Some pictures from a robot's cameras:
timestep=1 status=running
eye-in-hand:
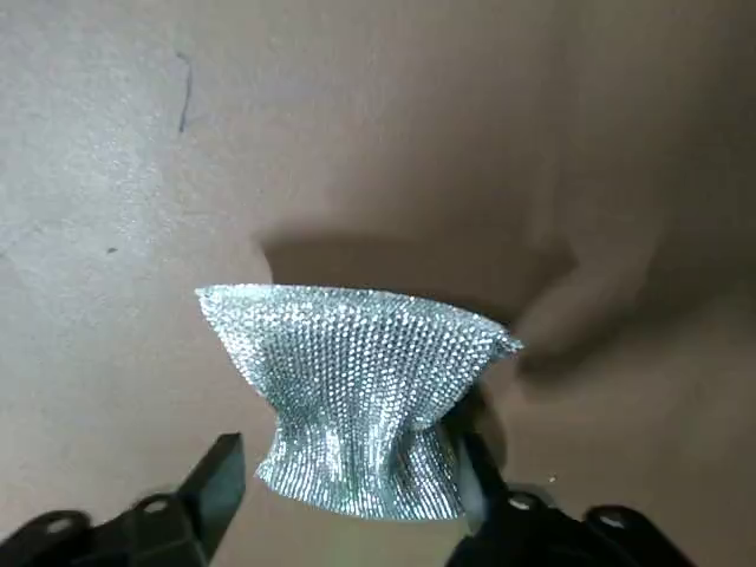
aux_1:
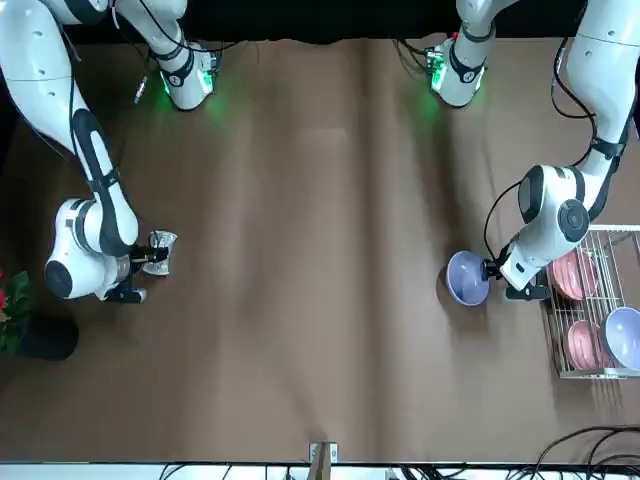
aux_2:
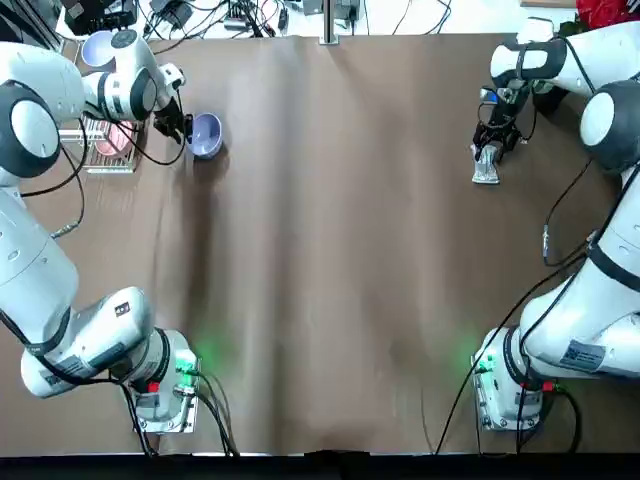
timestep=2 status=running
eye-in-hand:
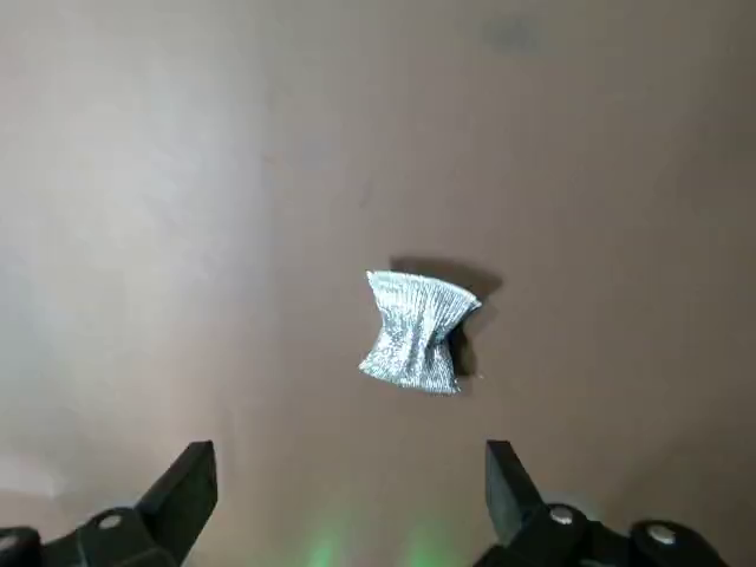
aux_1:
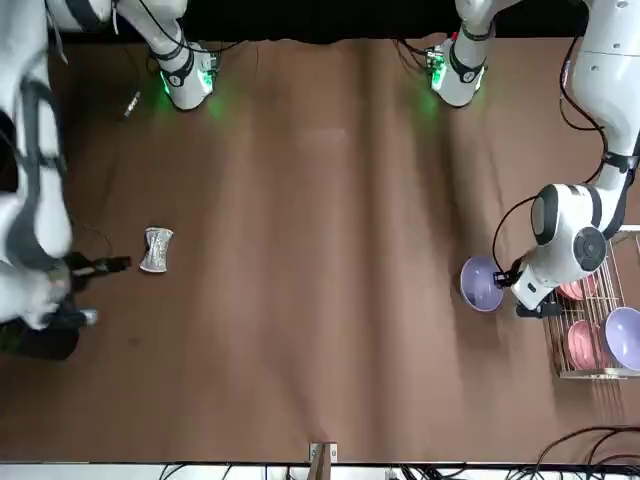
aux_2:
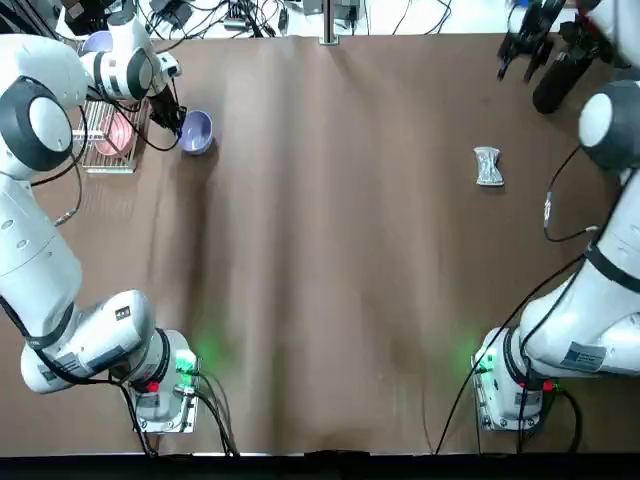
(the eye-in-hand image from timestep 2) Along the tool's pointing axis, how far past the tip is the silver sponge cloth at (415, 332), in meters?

0.198

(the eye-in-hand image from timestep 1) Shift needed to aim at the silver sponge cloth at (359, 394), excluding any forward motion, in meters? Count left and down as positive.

[-0.002, -0.020]

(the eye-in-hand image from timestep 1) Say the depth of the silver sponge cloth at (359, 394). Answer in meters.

0.147

